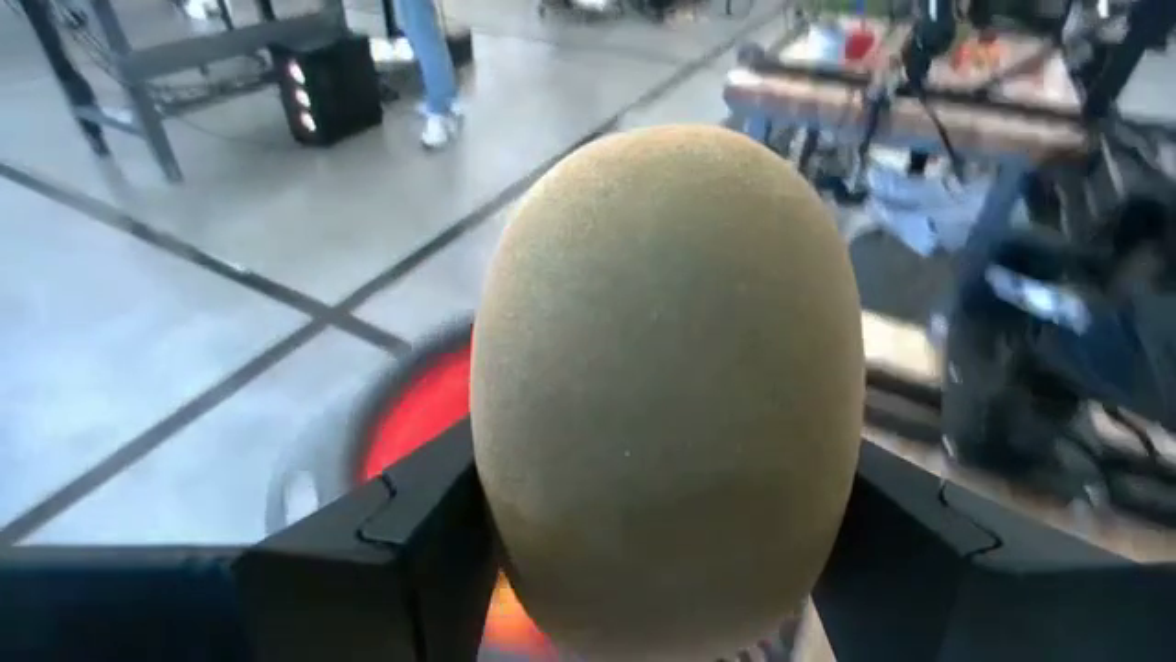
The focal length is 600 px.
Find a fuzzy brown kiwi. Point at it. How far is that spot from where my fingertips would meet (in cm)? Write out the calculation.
Where the fingertips would meet: pixel (646, 439), depth: about 11.0 cm
Fuzzy brown kiwi: pixel (671, 368), depth: about 6.5 cm
Forward = object depth - fingertip depth = 6.5 - 11.0 = -4.5 cm
Right of the fingertips: about -0.1 cm
Down from the fingertips: about -1.5 cm
Total distance = sqrt(forward^2 + right^2 + down^2) = sqrt((-4.5)^2 + (-0.1)^2 + (-1.5)^2) = 4.7 cm
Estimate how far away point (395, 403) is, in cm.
28.2
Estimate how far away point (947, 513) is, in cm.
6.6
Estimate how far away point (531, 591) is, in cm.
7.4
